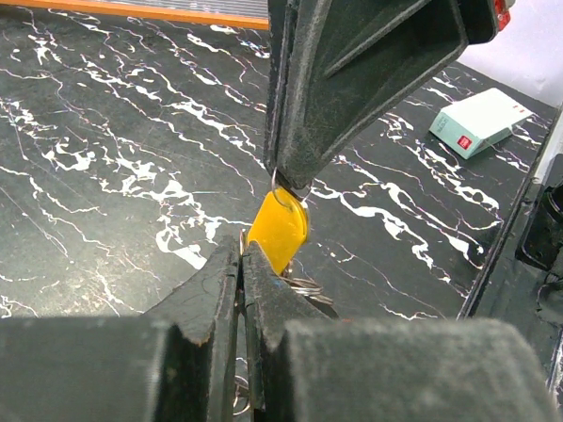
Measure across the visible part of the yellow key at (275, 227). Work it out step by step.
True span ≈ 2.0 cm
Edge pixels: (257, 213), (300, 245)
Apparent span = √((300 - 257)² + (245 - 213)²) = 54 px
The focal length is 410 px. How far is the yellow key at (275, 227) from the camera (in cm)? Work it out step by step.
Distance = focal length · true span / apparent span = 410 · 2.0 / 54 = 15.2 cm
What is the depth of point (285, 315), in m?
0.079
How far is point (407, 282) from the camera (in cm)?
32.6
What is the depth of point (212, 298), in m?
0.089
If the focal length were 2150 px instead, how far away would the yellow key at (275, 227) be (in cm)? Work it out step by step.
Distance = focal length · true span / apparent span = 2150 · 2.0 / 54 = 79.6 cm
